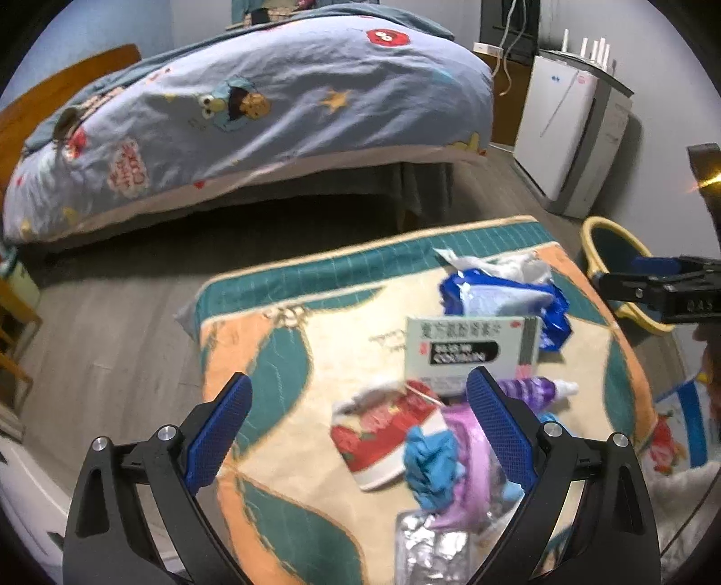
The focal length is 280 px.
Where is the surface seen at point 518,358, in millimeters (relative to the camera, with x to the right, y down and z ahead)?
(144, 56, 221)

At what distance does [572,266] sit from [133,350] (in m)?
0.906

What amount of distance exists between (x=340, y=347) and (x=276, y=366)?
67mm

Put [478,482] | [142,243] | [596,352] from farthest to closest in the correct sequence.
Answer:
1. [142,243]
2. [596,352]
3. [478,482]

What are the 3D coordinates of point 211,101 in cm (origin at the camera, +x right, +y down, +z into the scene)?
(-28.9, -37.9, 37.7)

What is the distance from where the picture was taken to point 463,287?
25.3 cm

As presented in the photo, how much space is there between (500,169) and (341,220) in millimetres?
789

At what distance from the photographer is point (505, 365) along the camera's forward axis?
0.221 metres

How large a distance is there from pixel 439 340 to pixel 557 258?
0.278 meters

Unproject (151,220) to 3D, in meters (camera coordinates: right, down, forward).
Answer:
(-0.582, -0.214, 0.588)

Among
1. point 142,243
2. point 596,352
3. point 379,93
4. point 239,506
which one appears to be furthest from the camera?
point 142,243

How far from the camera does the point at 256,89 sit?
376 mm

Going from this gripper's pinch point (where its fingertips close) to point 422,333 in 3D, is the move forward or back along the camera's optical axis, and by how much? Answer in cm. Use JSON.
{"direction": "forward", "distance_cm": 8.9}

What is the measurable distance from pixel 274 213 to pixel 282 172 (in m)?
0.323

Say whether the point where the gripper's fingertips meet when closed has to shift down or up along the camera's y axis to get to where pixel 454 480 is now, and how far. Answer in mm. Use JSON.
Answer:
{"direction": "down", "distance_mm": 91}

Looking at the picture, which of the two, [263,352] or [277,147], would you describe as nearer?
[263,352]

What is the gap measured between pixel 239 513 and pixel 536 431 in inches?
9.17

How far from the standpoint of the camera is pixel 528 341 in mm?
219

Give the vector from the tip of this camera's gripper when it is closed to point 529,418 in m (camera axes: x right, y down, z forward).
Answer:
(0.055, 0.004, -0.059)

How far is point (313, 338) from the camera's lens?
275 mm

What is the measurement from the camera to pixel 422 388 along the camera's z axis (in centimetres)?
21.6

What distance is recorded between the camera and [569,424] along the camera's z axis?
205 mm

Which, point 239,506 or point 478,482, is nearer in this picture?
point 478,482

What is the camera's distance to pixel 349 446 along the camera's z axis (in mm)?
193

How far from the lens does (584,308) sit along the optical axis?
28.8 centimetres

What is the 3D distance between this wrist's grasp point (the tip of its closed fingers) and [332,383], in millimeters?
126

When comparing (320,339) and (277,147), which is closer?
(320,339)
